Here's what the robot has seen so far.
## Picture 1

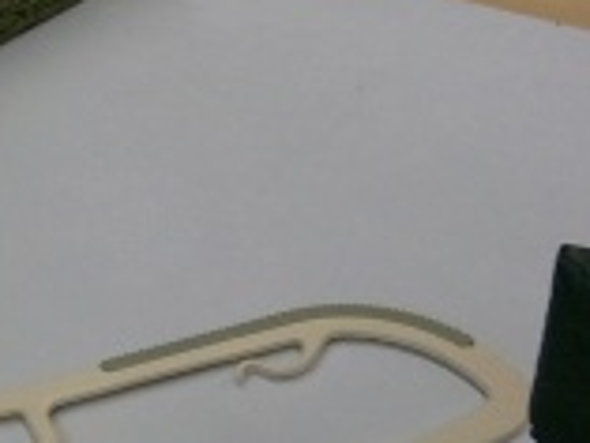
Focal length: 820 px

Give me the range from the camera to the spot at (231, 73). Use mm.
409
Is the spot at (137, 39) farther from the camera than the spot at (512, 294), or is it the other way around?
spot at (137, 39)
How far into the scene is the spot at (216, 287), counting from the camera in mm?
295
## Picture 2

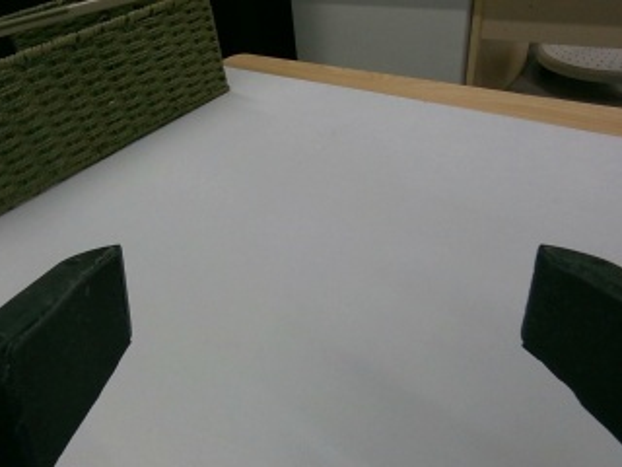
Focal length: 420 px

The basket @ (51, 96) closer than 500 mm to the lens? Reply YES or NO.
YES.
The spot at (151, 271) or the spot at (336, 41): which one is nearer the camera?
spot at (151, 271)
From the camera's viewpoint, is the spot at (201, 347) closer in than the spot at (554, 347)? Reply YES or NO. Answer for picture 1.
NO.
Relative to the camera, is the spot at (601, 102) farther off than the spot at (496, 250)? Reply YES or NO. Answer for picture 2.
YES.
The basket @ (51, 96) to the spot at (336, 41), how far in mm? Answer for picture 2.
1443
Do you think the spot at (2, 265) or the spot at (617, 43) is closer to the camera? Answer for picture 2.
spot at (2, 265)
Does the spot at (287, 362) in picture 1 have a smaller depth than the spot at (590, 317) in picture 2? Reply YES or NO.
NO.
